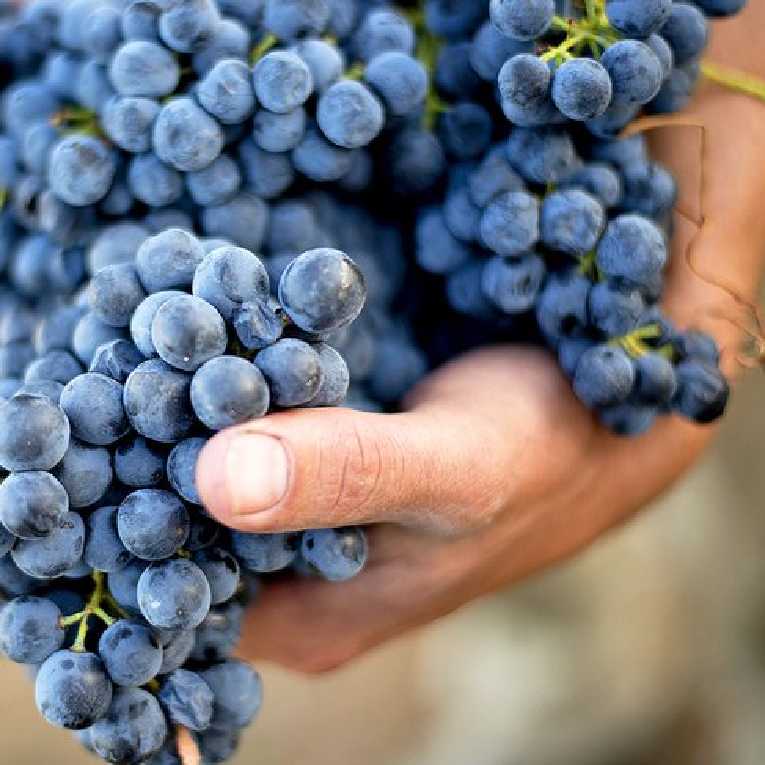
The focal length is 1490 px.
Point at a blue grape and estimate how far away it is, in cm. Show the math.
Pixel: (322, 291)
Edges: (278, 297), (365, 283)
Size in the image = √((365 - 278)² + (297 - 283)²) = 88 px
Actual size ≈ 1.5 cm
Depth = focal length · actual size / size in the image = 1490 · 1.5 / 88 = 25.4 cm
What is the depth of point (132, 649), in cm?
26.3
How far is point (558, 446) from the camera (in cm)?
32.0
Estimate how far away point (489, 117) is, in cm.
30.8
